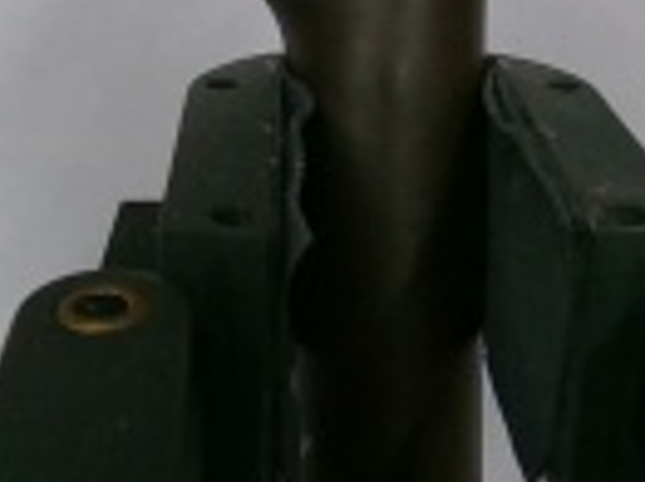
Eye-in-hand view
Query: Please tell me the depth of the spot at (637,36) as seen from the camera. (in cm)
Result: Its depth is about 18.4 centimetres.
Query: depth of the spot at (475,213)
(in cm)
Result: Looks like 9.7 centimetres.
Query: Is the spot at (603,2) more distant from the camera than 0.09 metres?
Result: yes
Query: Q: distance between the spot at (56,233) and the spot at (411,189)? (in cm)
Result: It's about 9.3 centimetres.
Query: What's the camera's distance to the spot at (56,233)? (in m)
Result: I'd say 0.172 metres.
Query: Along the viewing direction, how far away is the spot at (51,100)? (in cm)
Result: Maybe 18.0 centimetres.
